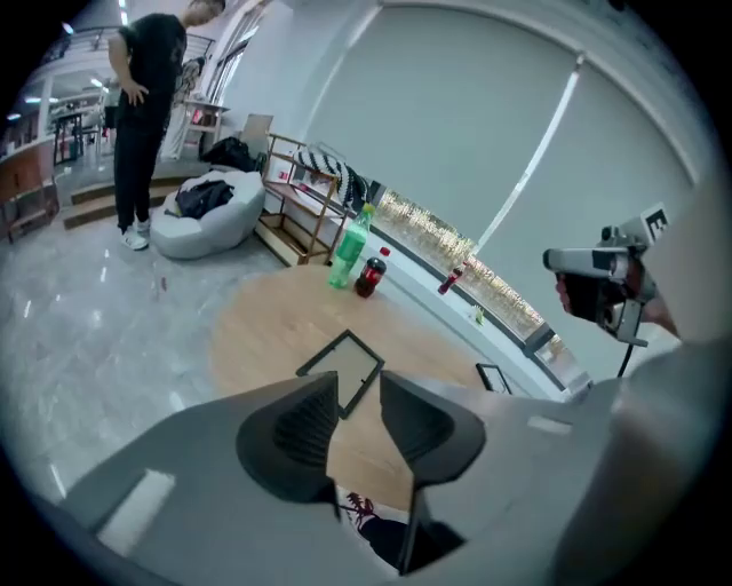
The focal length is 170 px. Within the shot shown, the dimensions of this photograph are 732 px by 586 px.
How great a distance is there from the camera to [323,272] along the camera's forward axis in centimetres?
53.7

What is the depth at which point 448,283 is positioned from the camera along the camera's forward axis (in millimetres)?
1013

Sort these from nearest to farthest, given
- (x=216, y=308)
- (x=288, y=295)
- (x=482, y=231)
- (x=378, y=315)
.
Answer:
(x=288, y=295), (x=378, y=315), (x=216, y=308), (x=482, y=231)

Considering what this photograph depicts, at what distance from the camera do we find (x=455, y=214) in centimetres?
97.3

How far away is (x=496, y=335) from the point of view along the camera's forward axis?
3.277 ft

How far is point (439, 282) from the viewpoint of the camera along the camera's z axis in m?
1.237

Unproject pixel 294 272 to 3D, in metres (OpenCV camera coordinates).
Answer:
(-0.198, -0.051, 0.474)

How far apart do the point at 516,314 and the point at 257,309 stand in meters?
1.588

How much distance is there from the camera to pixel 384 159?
106.8 cm

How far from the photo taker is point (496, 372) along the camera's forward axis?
0.526 metres

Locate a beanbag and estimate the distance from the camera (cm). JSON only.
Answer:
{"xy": [212, 237], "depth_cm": 84.4}

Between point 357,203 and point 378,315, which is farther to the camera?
point 357,203

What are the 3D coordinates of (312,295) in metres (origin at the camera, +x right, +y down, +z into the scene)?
(-0.132, 0.013, 0.439)

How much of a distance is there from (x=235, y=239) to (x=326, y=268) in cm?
93.8

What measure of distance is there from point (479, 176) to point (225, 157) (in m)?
2.044

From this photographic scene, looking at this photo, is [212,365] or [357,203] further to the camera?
[357,203]

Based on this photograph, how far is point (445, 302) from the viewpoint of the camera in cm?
99.1

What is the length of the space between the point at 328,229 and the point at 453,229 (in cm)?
91.1
